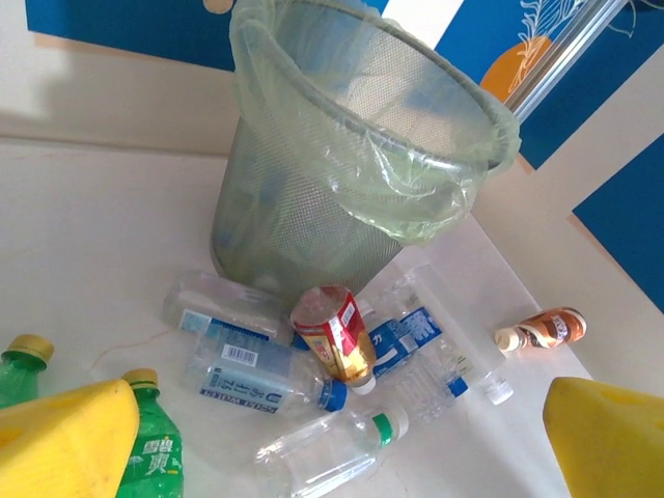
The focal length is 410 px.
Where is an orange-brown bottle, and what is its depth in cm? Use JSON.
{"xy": [554, 327], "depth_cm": 63.2}
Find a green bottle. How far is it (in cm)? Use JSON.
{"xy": [153, 472], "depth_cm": 29.1}
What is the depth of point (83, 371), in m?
0.366
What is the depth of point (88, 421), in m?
0.078
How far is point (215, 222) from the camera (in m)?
0.483
